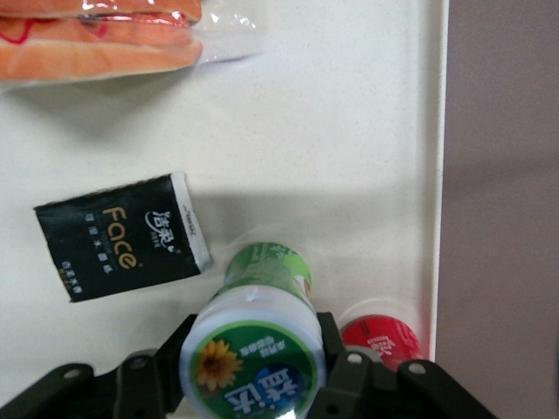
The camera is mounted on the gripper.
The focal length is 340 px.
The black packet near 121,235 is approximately 2.8 inches in width.
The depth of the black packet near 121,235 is 6.5 inches.
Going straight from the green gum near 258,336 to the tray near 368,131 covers 4.8 inches.
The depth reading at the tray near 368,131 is 7.2 inches.
